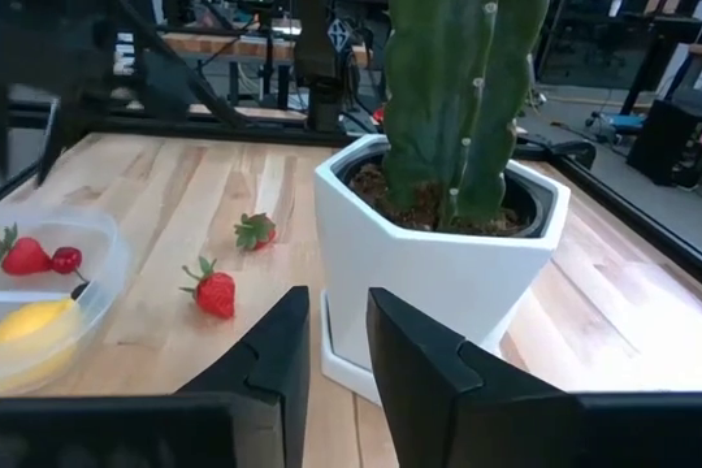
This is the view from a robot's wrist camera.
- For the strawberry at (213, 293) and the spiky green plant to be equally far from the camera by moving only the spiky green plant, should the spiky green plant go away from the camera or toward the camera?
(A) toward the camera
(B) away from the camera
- B
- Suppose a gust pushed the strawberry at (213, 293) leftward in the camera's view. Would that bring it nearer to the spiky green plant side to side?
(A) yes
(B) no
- B
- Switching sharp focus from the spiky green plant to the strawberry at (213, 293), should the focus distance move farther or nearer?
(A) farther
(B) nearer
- A
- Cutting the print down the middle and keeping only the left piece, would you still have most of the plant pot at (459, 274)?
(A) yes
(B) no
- B
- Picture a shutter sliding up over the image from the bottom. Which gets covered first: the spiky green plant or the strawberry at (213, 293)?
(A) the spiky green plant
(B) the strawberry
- B
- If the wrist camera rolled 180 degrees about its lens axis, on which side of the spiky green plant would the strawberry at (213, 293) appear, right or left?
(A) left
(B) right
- B
